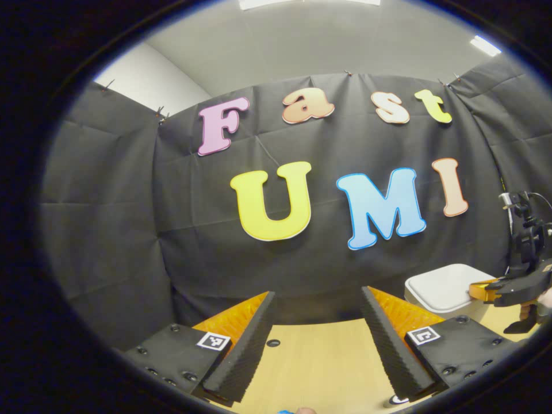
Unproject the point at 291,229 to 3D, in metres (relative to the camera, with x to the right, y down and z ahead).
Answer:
(0.057, 0.093, 0.672)

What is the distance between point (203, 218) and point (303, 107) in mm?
698

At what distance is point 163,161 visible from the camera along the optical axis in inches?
33.84

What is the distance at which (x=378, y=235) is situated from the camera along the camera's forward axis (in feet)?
1.984

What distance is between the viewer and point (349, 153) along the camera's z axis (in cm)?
64.3

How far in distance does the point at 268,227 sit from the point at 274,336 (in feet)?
1.680

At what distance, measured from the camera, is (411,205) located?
0.561 m

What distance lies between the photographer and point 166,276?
2.571ft

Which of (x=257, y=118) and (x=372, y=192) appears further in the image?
(x=257, y=118)

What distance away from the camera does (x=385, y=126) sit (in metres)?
0.597

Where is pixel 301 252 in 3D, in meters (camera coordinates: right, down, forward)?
(0.091, 0.193, 0.659)

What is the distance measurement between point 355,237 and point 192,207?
2.302 ft

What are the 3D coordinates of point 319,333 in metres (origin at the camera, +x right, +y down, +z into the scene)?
(0.139, 0.553, 0.531)

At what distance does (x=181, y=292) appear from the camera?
76.0cm

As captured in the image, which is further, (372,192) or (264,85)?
(264,85)

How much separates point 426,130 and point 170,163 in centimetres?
122.7

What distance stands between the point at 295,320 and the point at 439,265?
0.659 metres

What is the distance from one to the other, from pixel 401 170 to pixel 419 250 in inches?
14.72

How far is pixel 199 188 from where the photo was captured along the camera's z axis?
77.9 cm

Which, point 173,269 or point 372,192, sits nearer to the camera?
point 372,192

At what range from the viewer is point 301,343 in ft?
1.618
